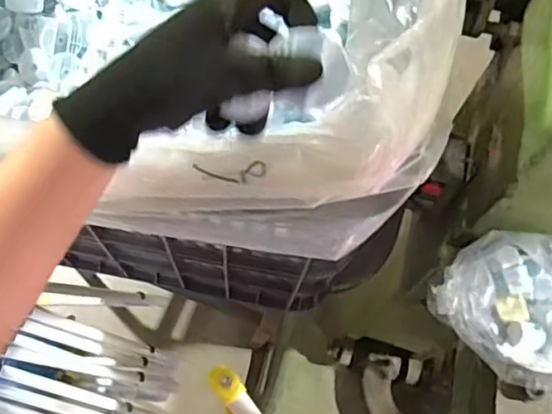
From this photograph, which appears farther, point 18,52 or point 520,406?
point 18,52

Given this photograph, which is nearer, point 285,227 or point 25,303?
point 25,303

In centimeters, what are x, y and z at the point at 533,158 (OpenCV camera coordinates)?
(18.4, -3.7, 44.7)

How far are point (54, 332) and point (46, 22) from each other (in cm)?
43.5

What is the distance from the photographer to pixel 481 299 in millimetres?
526

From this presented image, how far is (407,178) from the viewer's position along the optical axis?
412 millimetres

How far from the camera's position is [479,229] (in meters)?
0.550

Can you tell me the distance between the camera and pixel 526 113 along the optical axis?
1.571 ft

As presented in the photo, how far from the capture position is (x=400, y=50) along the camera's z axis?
38.3 centimetres

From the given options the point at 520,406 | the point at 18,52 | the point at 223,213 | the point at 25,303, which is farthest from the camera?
the point at 18,52

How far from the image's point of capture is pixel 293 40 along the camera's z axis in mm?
329

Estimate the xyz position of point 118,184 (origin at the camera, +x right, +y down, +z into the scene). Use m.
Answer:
(-0.104, -0.015, 0.374)

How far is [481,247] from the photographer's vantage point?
0.534 meters

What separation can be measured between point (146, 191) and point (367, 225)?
6.08 inches

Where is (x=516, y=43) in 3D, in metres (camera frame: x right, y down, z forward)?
(0.217, -0.151, 0.557)

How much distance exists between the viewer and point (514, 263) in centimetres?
54.5

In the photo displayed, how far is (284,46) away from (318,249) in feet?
0.500

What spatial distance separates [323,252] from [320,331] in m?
0.894

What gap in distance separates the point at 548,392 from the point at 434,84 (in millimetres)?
282

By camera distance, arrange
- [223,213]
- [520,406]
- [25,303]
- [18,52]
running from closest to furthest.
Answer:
[25,303], [223,213], [520,406], [18,52]

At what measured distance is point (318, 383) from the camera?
1.295m

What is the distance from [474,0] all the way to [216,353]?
3.536 ft

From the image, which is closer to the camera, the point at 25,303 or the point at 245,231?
the point at 25,303
